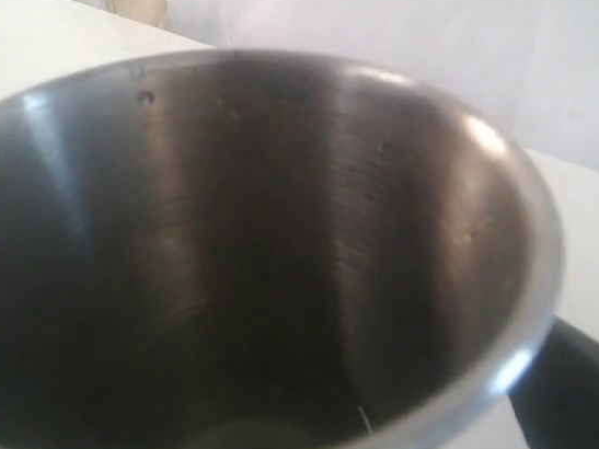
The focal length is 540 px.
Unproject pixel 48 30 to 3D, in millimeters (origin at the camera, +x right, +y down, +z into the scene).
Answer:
(-226, -175, 482)

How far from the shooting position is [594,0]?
1.009 feet

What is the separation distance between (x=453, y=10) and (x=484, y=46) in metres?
0.03

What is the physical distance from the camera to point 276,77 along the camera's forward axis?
11.6 cm

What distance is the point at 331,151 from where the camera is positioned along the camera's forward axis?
0.12 m

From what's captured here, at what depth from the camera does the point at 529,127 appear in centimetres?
36.2

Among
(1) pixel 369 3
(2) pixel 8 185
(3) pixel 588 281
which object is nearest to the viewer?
(2) pixel 8 185

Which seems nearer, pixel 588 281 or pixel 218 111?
pixel 218 111

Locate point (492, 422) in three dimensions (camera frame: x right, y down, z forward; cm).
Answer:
(6.1, 6.3, 17.6)

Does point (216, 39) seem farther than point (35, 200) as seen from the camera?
Yes

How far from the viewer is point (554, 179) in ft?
0.95

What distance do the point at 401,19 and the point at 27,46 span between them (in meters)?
0.31

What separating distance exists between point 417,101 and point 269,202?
0.149 ft

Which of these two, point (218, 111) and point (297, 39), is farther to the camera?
point (297, 39)

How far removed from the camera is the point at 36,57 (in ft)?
1.40

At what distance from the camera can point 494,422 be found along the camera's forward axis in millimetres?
176

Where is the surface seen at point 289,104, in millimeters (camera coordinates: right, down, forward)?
(-2, -26, 119)

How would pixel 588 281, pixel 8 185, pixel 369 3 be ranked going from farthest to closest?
pixel 369 3 > pixel 588 281 > pixel 8 185

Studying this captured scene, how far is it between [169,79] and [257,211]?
1.51 inches

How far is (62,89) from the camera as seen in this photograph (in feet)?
0.34

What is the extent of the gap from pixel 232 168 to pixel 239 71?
0.076 ft

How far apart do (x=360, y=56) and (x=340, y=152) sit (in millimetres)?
317

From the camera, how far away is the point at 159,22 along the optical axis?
527 millimetres
